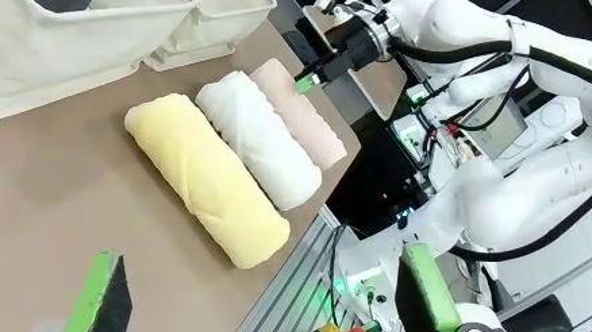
the yellow towel at (200, 168) overall length: 212 mm
viewer distance to the yellow towel at (200, 168): 527 mm
the yellow towel at (200, 168) measured width: 77 mm
